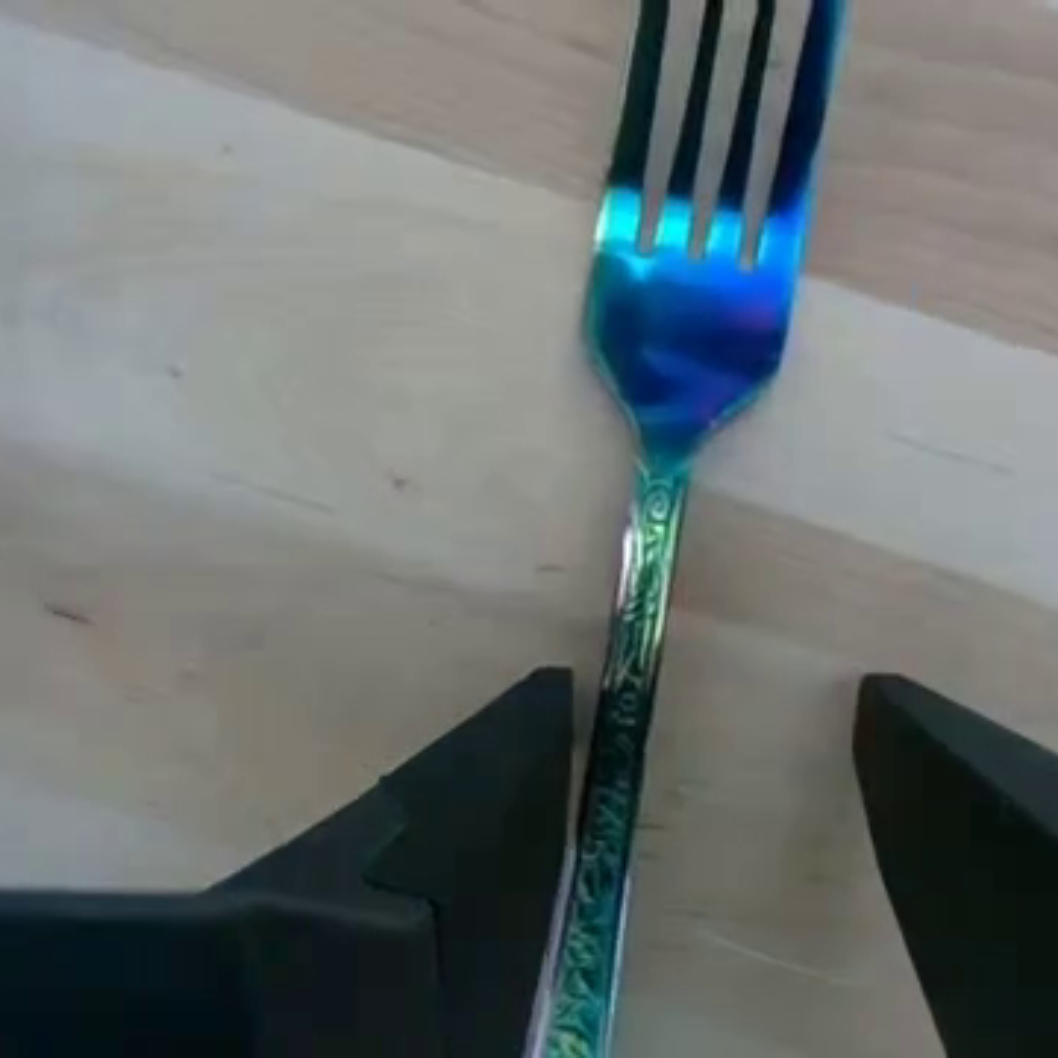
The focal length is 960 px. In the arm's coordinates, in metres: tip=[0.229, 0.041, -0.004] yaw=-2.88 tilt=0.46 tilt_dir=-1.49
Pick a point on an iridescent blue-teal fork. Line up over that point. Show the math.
Iridescent blue-teal fork: at (680, 324)
Spot straight below the gripper: (675, 698)
Error right in the picture ≈ 0.000 m
Error up in the picture ≈ 0.045 m
Picture right, in the arm's axes = (cos(yaw), sin(yaw)) = (cos(-2.88), sin(-2.88)) = (-0.966, -0.259)
Picture up, in the arm's axes = (-sin(yaw), cos(yaw)) = (0.259, -0.966)
Move = error right × picture right + error up × picture up = 0.000 × (-0.966, -0.259) + 0.045 × (0.259, -0.966) = (0.012, -0.043) m
New position = tip + move = (0.229, 0.041) + (0.012, -0.043) = (0.241, -0.002) m
Distance to move = √(0.012² + (-0.043)²) = 0.045 m
Lined up before the move (within 0.02 m)? 0.045 ≥ 0.02, so no
